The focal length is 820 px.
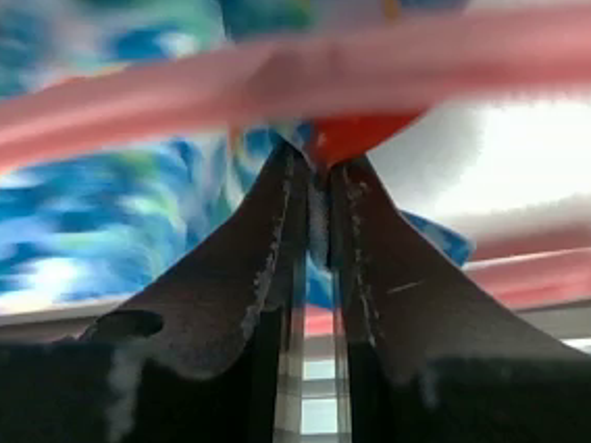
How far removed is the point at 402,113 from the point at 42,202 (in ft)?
0.359

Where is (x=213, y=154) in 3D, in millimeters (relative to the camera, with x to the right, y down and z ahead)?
(-22, -18, 209)

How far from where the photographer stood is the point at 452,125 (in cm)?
21.5

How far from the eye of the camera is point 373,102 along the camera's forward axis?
18.9 centimetres

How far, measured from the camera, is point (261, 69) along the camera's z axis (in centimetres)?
18.9

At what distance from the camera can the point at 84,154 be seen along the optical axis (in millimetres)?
216

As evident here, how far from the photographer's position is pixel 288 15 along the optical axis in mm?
186

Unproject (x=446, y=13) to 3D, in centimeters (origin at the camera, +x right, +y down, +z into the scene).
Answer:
(3.5, -4.8, 18.1)

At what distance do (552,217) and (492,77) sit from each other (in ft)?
0.205

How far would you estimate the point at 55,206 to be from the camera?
0.234m

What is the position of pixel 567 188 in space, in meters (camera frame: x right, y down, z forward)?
(0.076, -0.010, 0.222)

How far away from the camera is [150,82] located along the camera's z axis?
0.199 metres

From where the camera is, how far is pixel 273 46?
0.609 ft

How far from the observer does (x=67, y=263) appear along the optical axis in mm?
251
